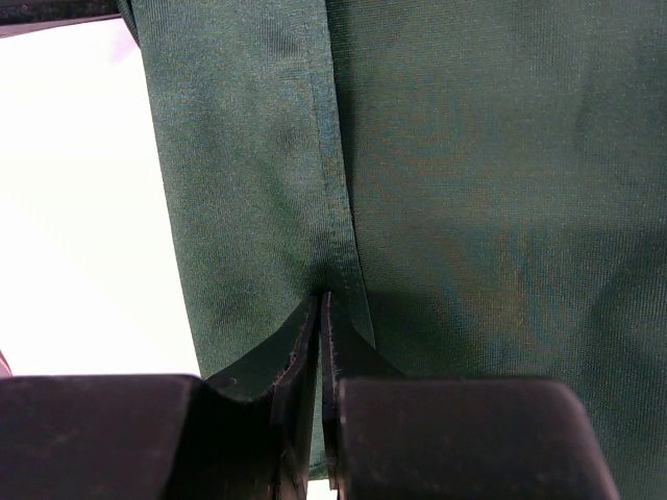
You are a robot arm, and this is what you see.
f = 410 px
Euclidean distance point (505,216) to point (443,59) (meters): 0.048
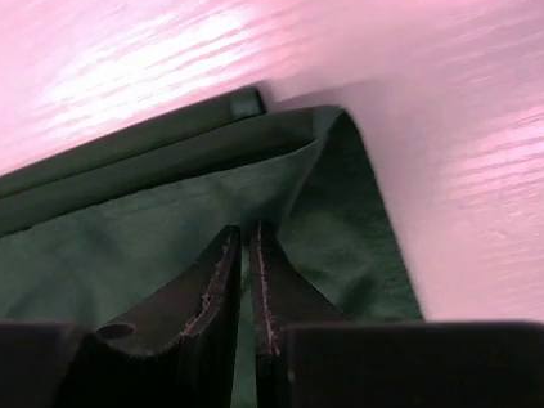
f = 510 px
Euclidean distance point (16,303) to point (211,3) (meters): 0.142
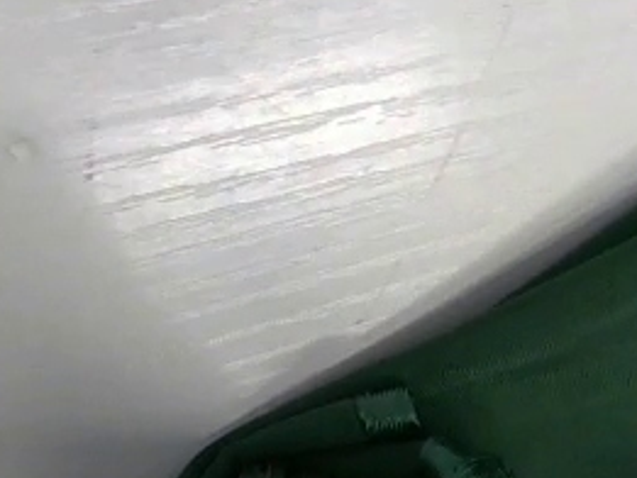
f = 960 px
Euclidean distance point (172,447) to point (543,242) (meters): 0.069
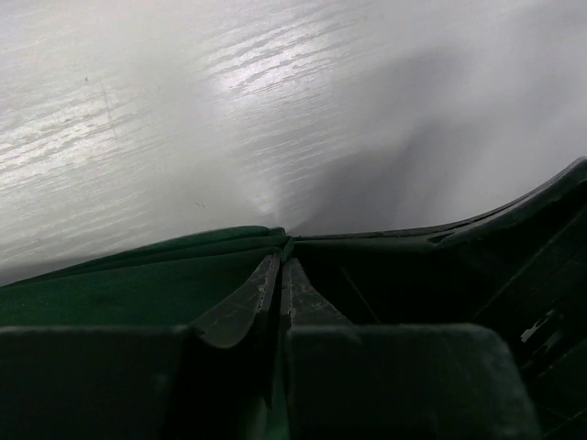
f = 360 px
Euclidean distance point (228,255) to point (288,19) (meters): 0.098
